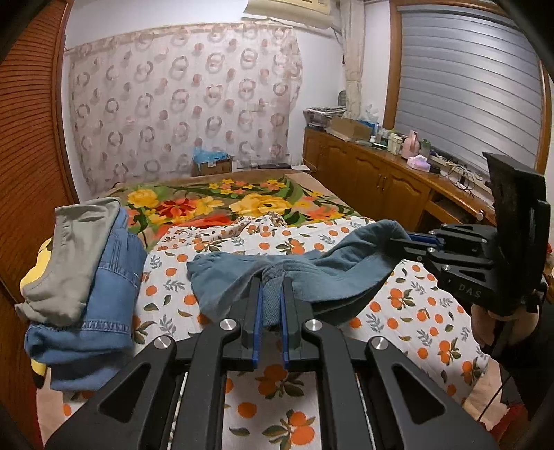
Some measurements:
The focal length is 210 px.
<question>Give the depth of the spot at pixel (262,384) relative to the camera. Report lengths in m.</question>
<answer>0.200 meters.</answer>
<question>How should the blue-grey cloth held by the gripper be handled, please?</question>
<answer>Lift it gently, without snagging it.</answer>
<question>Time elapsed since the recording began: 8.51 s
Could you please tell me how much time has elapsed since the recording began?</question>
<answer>8.51 s</answer>
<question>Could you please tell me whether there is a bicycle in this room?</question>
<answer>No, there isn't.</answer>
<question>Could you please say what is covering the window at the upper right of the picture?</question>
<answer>It is a set of grey horizontal blinds.</answer>
